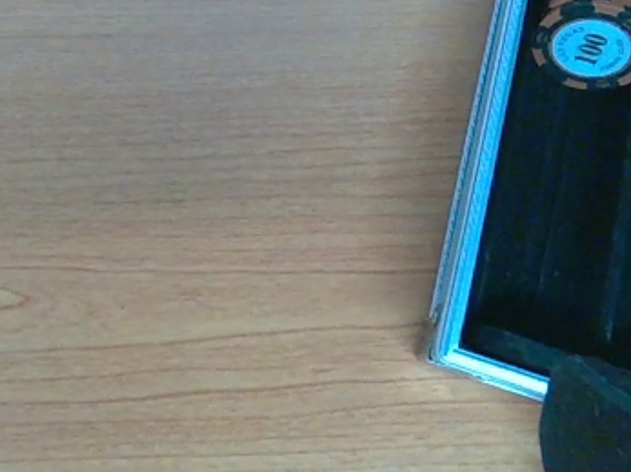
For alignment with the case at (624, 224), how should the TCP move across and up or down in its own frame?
Right 14.2cm / down 5.7cm
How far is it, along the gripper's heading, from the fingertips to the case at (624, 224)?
Roughly 14.1cm
